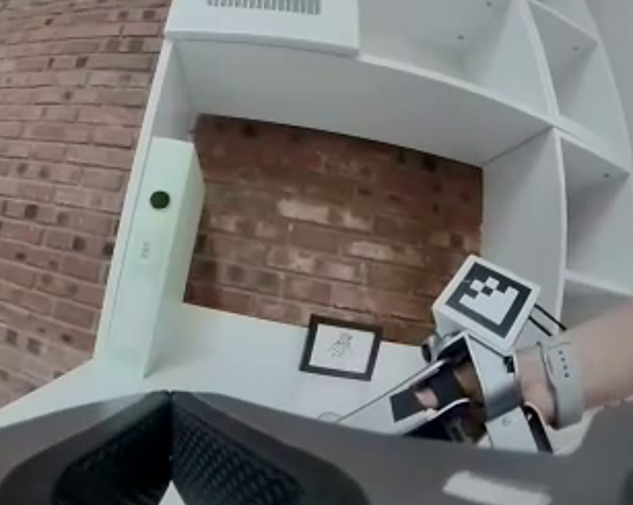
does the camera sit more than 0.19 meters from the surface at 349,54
Yes
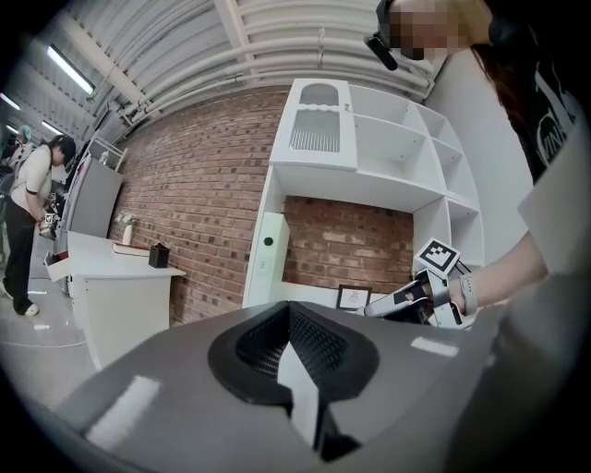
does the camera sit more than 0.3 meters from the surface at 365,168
Yes
